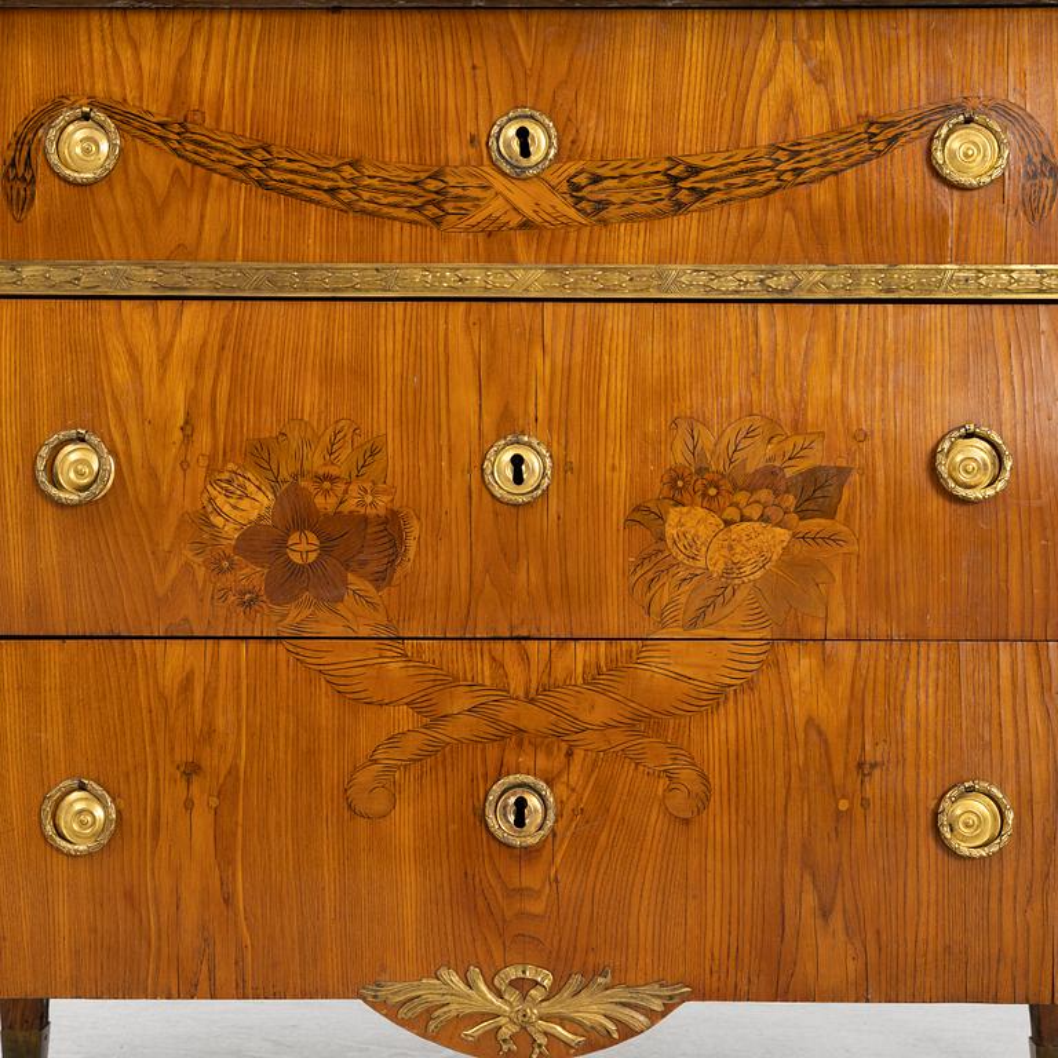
Need depth of the middle drawer @ (604,433) from the camera. Measure in m. Number only.
1.47
So how far away from us is the spot at (72,254) in this picture, in m? Number only.
1.48
i need the depth for the spot at (334,803)
Measure in m. Number only.
1.49
Give me the depth of the spot at (277,397). Measure in m. Number only.
1.47
If I drew a straight line from the spot at (277,397) to the middle drawer @ (604,433), how long would it be, in m? Number only.
0.23
